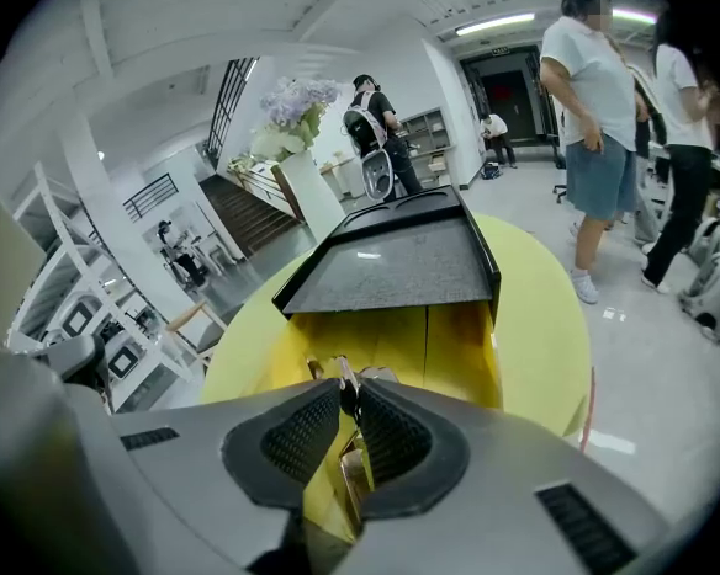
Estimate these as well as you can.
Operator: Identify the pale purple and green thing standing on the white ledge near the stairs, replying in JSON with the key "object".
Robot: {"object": "flowers"}
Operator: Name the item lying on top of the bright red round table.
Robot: The round table is yellow-green, not red.
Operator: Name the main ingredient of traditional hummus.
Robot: Chickpeas
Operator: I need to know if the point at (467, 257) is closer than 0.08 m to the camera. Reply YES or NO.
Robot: NO
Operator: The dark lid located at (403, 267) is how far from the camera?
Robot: 0.170 m
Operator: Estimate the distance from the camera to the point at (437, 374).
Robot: 0.136 m
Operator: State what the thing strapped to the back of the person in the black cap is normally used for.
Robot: Carrying belongings
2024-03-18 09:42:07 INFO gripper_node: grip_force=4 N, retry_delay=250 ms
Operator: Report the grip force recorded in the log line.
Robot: 4 N
